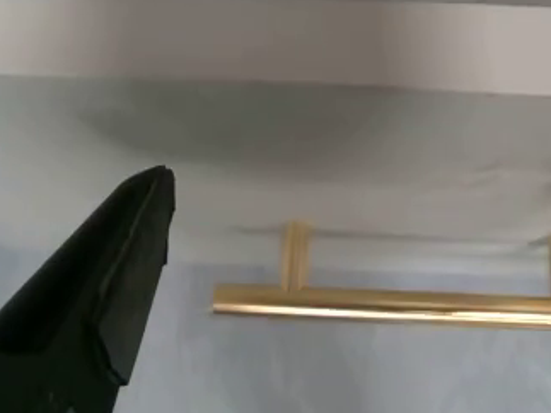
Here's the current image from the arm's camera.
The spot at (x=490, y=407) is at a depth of 588 millimeters.
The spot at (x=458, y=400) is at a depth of 595 millimeters.
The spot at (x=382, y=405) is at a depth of 607 millimeters.
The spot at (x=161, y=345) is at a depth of 660 millimeters.
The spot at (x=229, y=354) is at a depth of 647 millimeters.
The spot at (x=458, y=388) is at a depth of 598 millimeters.
